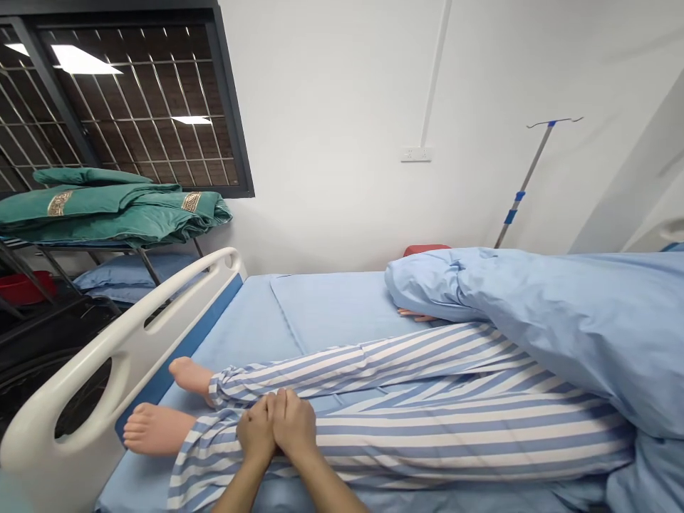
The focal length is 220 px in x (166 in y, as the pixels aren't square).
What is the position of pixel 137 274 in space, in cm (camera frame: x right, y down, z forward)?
(-121.2, 14.4, 118.6)

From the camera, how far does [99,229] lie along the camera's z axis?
2.780 feet

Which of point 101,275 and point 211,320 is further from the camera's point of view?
point 101,275

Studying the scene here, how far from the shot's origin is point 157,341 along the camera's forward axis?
47.2 cm

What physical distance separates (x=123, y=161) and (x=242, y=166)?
80.8 centimetres

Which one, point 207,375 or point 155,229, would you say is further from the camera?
point 155,229

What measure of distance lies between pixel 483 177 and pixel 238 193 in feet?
4.738

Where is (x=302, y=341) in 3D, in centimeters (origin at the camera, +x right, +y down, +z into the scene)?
(-12.8, 35.3, 68.2)

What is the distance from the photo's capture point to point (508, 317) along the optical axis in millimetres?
508

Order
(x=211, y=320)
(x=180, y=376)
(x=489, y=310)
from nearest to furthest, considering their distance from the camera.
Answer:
(x=180, y=376) < (x=489, y=310) < (x=211, y=320)

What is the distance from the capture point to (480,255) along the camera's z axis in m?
0.714

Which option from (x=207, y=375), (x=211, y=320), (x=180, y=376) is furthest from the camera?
(x=211, y=320)

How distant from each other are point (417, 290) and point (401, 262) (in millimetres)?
157

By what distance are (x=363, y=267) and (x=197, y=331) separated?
3.848 feet

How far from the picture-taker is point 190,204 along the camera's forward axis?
1017mm

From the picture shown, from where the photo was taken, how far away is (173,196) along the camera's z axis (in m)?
1.001

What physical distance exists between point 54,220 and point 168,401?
3.961 feet

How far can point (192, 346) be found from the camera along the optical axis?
610mm

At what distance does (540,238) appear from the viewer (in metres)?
1.400

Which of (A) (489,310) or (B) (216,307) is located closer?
(A) (489,310)

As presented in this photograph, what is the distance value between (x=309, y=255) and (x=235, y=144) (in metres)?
0.963

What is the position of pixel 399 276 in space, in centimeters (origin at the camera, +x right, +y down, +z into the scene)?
(19.5, 9.2, 79.2)

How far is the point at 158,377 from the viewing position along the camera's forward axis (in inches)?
18.73
